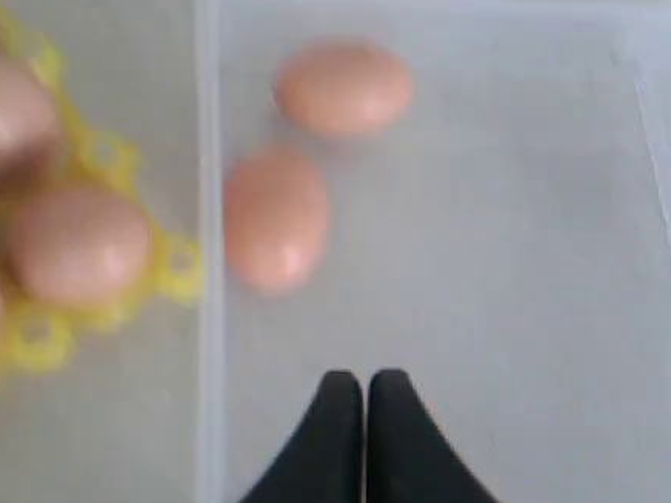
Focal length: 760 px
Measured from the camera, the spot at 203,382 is 29.5 centimeters away.
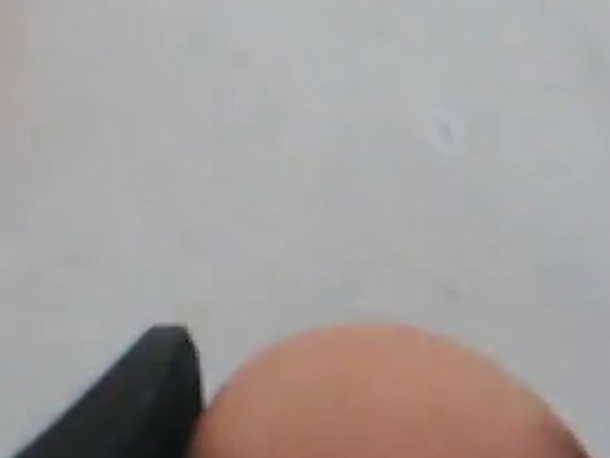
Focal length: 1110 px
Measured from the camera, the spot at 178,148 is 23.4 centimeters away.
